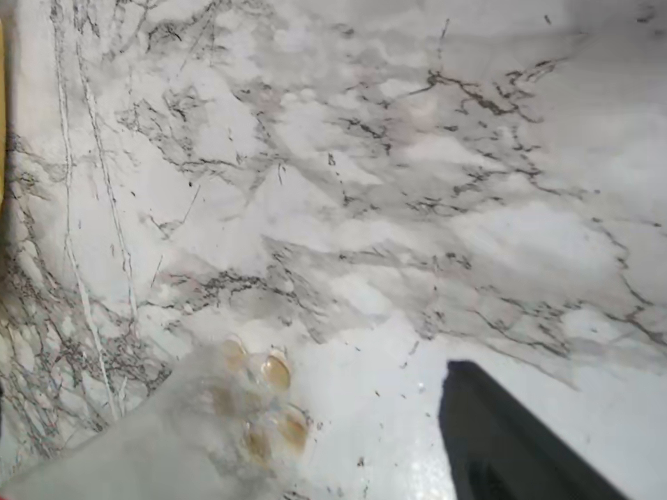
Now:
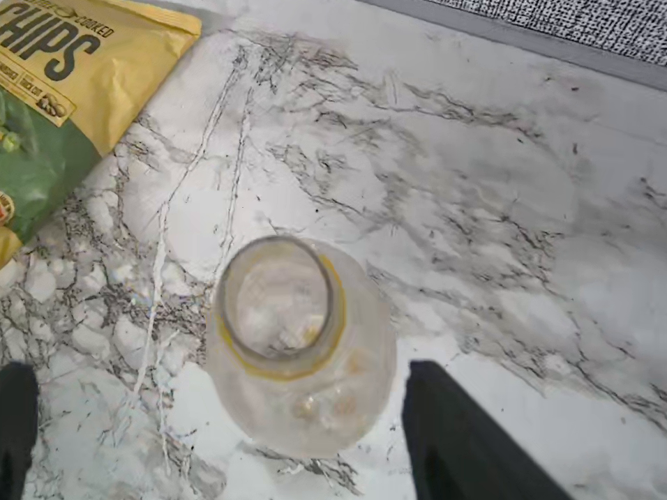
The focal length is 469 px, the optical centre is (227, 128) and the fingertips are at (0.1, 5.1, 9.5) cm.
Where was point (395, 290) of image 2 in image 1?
[308, 267]
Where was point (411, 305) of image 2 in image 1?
[335, 284]
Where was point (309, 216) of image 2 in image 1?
[186, 196]
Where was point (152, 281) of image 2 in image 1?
[89, 329]
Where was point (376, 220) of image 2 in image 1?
[256, 167]
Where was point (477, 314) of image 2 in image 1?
[431, 272]
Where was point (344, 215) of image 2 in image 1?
[220, 177]
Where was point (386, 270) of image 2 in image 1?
[289, 241]
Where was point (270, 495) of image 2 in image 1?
out of view
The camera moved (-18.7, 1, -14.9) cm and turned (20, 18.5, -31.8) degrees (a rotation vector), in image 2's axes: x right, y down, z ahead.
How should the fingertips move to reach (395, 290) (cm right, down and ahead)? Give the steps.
Match in image 1: (308, 267)
Lens distortion: small
Corrected for the turn = (308, 267) rotated by (-20, -18.5, 31.8) degrees = (4, 457)
Shift in x = 4 - 395 = -391 px
Pixels from centre = 4 - 227 = -223 px
Depth = (focal length * move right - pixels from centre * move ahead) / shift = (469 * (-18.7) - (-223) * (-14.9)) / (-391) = (-8770.3 - 3322.7) / (-391) = -12093 / (-391) = 30.9 cm
Right of the camera ≈ 11.1 cm
Down from the camera ≈ 10.0 cm
From the fingertips = (right, down, depth) - fingertips = (11.1, 10.0, 30.9) - (0.1, 5.1, 9.5) = (11.0, 4.9, 21.4) cm
Between the fingers? no
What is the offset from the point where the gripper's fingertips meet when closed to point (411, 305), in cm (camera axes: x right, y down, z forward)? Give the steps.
Match in image 1: (335, 284)
Lens distortion: small
Corrected for the turn = (335, 284) rotated by (-20, -18.5, 31.8) degrees = (21, 494)
Shift in x = 21 - 411 = -390 px
Pixels from centre = 21 - 227 = -206 px
Depth = (focal length * move right - pixels from centre * move ahead) / shift = (469 * (-18.7) - (-206) * (-14.9)) / (-390) = (-8770.3 - 3069.4) / (-390) = -11839.7 / (-390) = 30.4 cm
Right of the camera ≈ 11.9 cm
Down from the camera ≈ 10.7 cm
From the fingertips = (right, down, depth) - fingertips = (11.9, 10.7, 30.4) - (0.1, 5.1, 9.5) = (11.8, 5.6, 20.9) cm
Between the fingers? no
